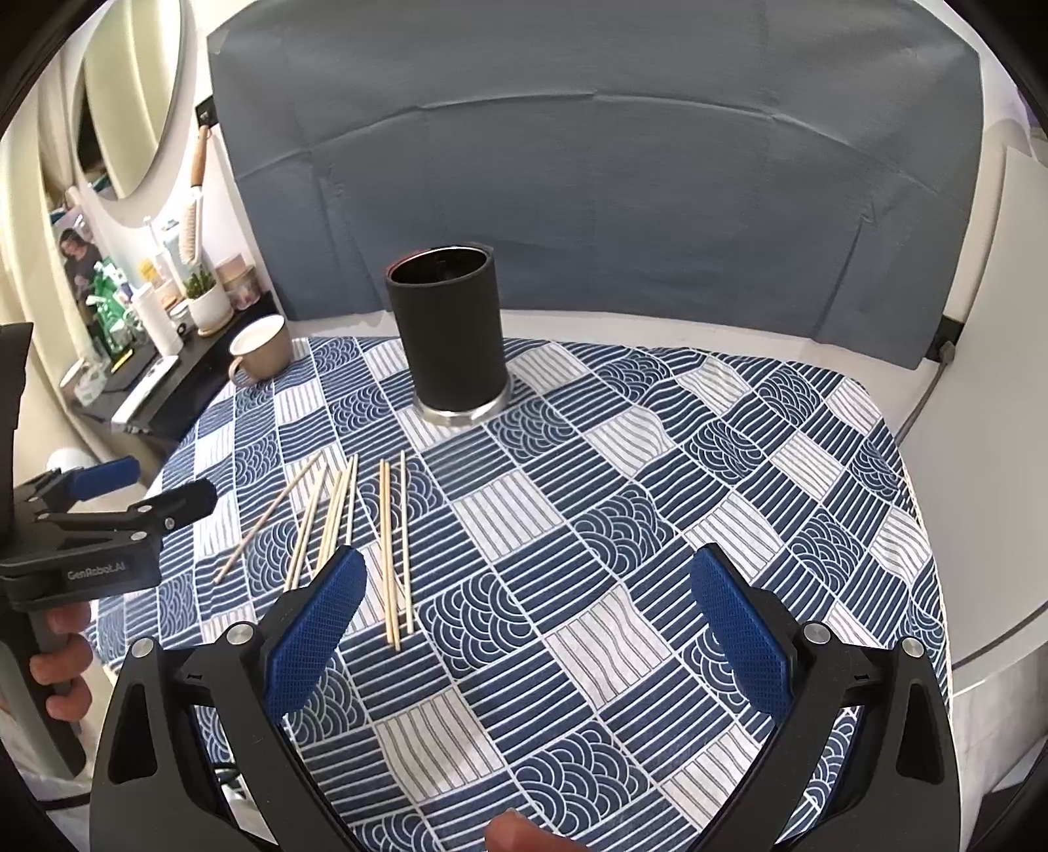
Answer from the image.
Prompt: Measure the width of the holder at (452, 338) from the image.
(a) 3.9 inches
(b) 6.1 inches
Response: a

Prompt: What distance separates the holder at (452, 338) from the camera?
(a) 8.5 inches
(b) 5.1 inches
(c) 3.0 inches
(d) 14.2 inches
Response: d

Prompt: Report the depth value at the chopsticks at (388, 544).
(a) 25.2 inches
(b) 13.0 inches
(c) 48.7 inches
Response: b

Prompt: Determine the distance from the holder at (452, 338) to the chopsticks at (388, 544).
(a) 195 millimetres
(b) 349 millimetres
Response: a

